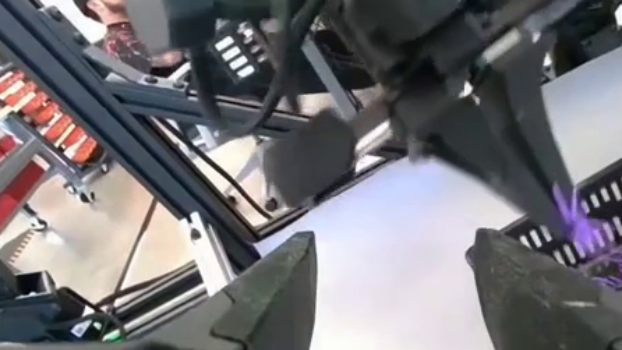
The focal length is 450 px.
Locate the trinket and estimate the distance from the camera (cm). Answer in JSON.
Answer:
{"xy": [573, 225], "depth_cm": 19.2}

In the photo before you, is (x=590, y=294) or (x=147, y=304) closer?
(x=590, y=294)

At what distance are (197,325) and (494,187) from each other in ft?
0.538

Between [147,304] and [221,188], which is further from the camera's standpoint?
[147,304]

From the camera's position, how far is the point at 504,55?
18.2cm

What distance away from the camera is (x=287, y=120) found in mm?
374

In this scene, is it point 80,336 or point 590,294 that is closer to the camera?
point 590,294

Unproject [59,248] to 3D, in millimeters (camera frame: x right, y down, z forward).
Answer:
(-1786, 528, 3385)

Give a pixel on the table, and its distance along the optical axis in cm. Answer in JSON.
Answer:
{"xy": [388, 264], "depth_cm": 38.1}

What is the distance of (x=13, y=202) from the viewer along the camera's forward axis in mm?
3334

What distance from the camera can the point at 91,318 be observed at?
0.526m

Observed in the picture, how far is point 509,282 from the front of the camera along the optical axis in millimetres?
83

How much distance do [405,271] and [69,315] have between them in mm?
367

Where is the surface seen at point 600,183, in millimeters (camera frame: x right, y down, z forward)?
(169, 5, 249)

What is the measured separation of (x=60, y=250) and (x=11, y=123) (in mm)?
1076

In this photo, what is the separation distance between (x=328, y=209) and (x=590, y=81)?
0.916 feet

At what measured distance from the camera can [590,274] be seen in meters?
0.261

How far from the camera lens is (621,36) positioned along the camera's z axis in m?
0.353

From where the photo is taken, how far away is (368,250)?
0.407 m
